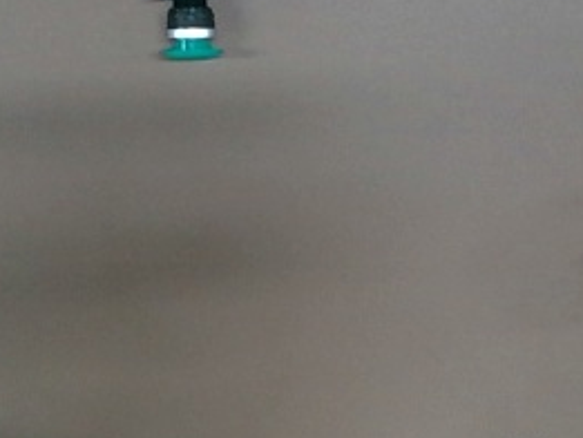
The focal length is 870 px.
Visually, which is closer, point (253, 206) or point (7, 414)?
point (253, 206)

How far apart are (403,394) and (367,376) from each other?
2.8 cm

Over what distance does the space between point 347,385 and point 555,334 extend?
5.81 inches

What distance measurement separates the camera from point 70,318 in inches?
24.18

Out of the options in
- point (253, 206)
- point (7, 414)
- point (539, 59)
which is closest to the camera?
point (539, 59)

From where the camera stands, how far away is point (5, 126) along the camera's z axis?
0.577 metres

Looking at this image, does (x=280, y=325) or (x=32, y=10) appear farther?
(x=280, y=325)

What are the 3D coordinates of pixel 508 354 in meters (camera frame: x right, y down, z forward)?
(0.150, 0.092, 0.603)

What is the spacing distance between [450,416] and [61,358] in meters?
0.277

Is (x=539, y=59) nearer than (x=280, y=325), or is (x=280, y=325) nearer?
(x=539, y=59)

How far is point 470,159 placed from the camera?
0.565 meters

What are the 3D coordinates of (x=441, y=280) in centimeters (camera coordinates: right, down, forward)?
(10.2, 4.1, 59.0)

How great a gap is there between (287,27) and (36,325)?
0.272 m

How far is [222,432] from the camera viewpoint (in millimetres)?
633

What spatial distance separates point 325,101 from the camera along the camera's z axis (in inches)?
22.01

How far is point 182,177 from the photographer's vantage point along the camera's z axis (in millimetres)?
580

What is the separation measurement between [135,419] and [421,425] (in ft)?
0.668

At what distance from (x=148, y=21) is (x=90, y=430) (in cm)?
29.7

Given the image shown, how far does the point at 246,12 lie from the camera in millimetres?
546

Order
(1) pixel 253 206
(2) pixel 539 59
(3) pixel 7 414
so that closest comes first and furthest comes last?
1. (2) pixel 539 59
2. (1) pixel 253 206
3. (3) pixel 7 414

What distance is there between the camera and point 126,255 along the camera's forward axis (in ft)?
1.963

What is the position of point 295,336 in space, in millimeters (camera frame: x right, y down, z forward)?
(3, 80, 609)

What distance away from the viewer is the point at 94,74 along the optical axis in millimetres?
563
